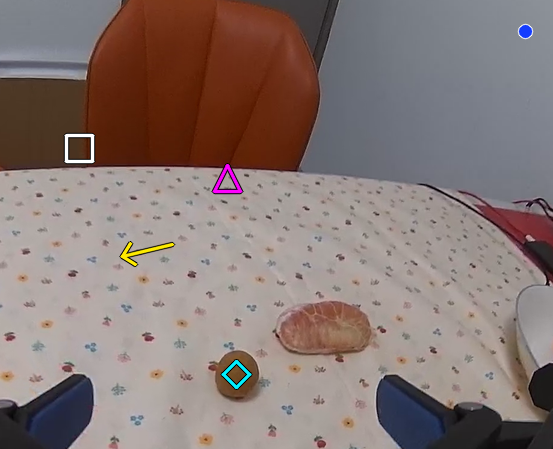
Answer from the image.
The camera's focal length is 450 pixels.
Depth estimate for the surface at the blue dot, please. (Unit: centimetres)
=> 99.7 cm
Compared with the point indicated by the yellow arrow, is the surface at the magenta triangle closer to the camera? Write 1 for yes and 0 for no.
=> 0
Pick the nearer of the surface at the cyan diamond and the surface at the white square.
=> The surface at the cyan diamond
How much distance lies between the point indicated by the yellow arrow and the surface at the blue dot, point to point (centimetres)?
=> 118.3 cm
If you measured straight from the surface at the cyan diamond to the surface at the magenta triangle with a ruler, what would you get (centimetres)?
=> 27.8 cm
